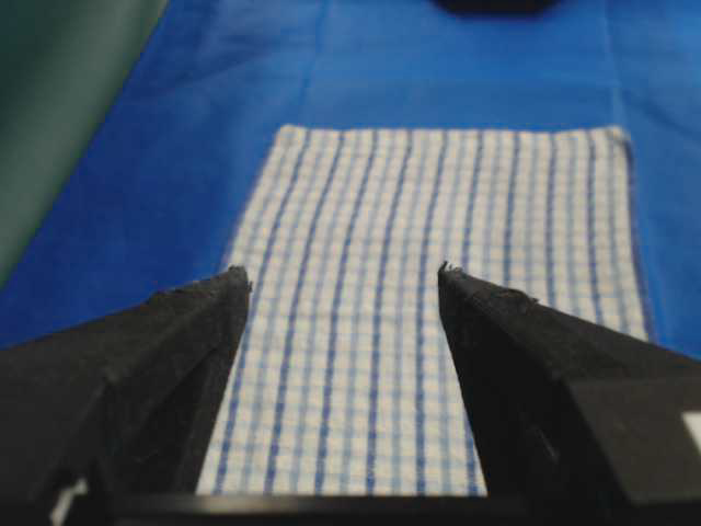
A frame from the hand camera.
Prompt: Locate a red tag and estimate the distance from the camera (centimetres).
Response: not found

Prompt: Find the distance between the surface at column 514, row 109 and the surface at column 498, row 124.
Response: 2.2 cm

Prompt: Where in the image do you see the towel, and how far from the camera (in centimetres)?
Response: column 378, row 318, 43.7 cm

